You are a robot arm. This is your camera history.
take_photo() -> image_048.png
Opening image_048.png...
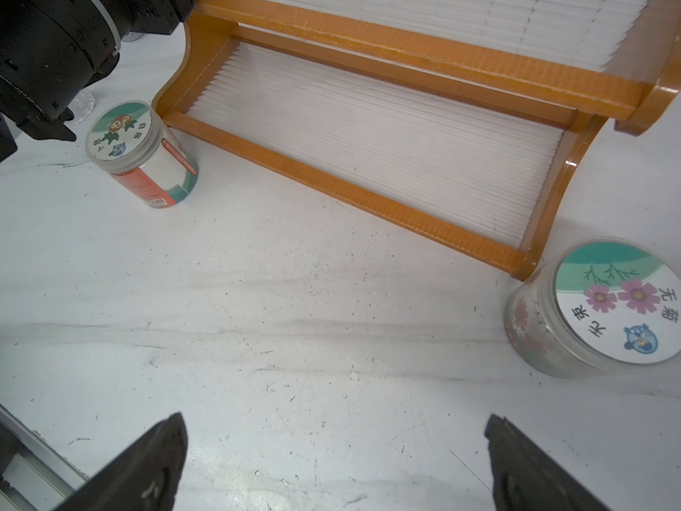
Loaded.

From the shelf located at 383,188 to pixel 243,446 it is 0.283 meters.
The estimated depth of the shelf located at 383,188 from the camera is 0.359 meters.
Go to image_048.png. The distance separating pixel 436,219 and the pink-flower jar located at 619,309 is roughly 0.156 meters.
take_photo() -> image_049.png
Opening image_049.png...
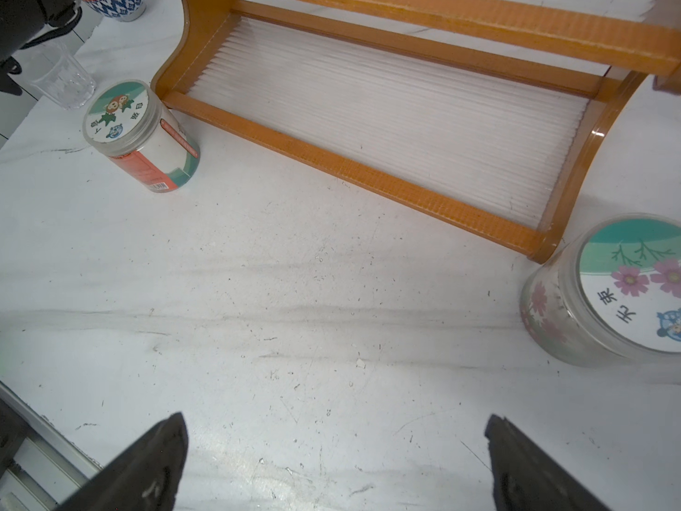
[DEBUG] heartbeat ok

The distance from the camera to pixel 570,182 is 0.263 meters.
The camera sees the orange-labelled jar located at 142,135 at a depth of 0.320 meters.
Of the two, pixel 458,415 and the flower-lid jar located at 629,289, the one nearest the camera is the flower-lid jar located at 629,289.
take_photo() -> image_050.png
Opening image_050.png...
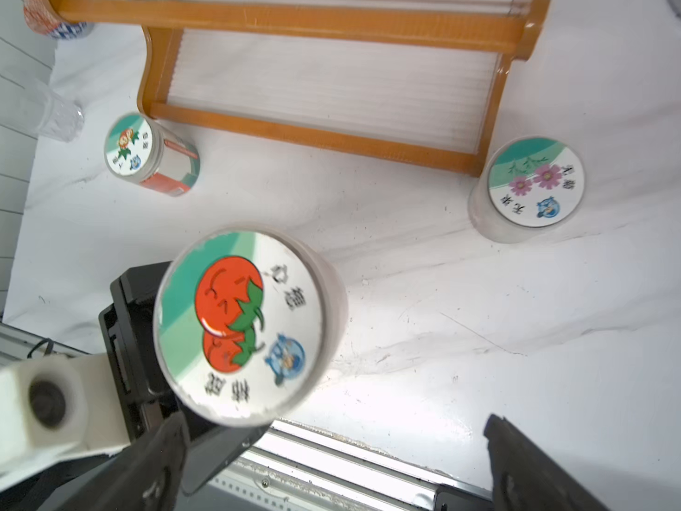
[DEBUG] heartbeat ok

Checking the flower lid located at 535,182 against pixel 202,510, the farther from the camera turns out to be pixel 202,510.
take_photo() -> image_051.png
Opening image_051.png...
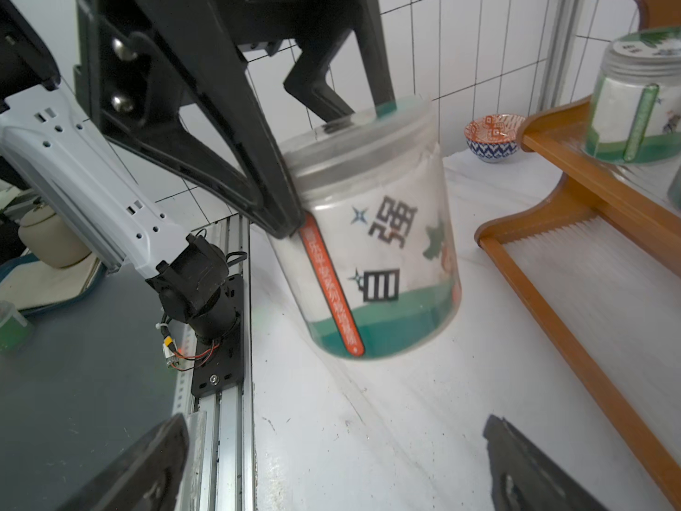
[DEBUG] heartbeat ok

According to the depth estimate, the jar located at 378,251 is 0.099 meters from the camera.
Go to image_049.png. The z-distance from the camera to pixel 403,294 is 0.294 meters.
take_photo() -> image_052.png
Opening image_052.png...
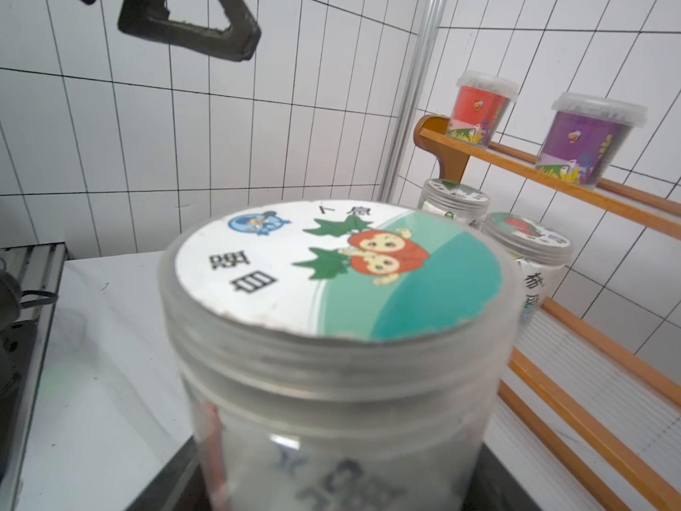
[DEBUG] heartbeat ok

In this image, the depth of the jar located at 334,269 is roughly 0.070 meters.
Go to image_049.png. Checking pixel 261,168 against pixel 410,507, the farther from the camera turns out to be pixel 261,168.
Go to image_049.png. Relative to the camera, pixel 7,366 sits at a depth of 0.344 meters.
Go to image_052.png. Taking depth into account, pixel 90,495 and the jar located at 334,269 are 0.351 meters apart.
